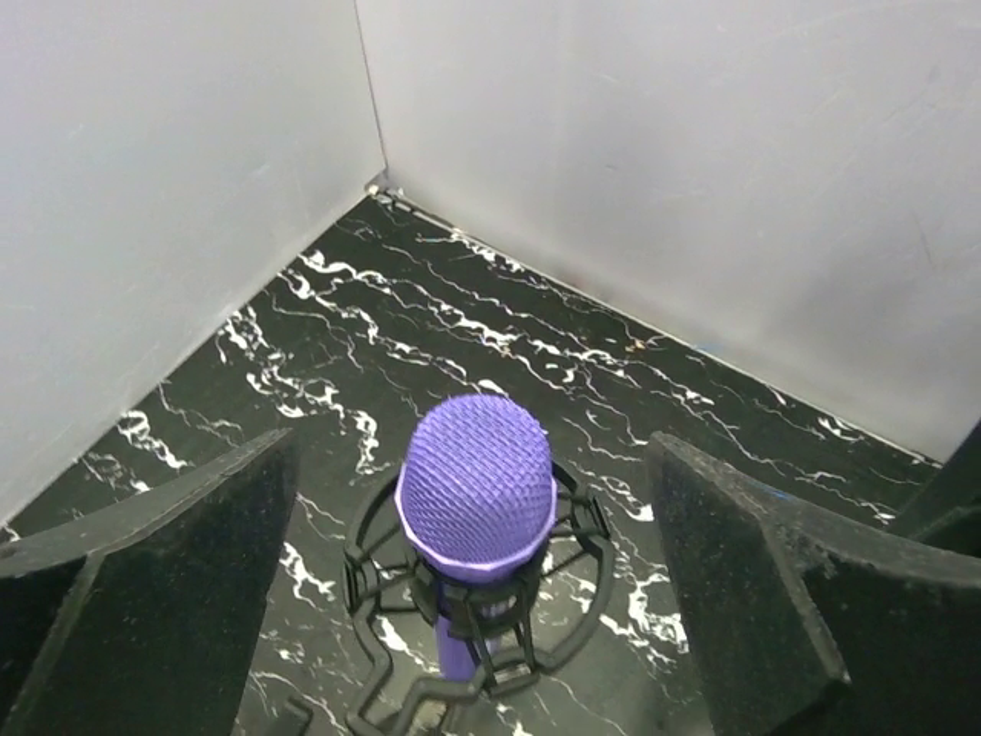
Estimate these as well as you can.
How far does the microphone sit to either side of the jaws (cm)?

Right by 0.1 centimeters.

